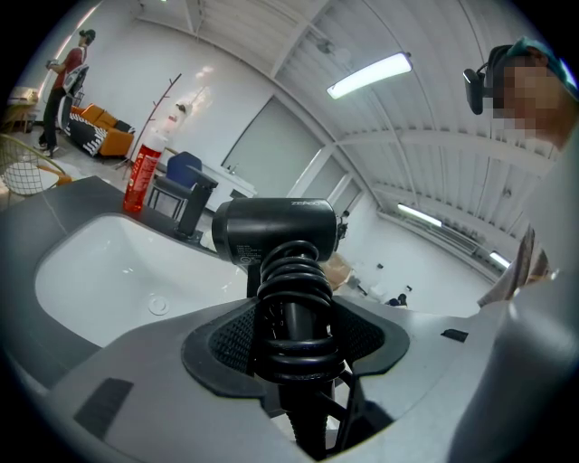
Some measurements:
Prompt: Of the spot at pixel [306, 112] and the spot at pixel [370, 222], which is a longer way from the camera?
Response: spot at pixel [370, 222]

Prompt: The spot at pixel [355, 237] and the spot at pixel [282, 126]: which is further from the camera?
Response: spot at pixel [355, 237]

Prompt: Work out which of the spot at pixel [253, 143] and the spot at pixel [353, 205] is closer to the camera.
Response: spot at pixel [253, 143]

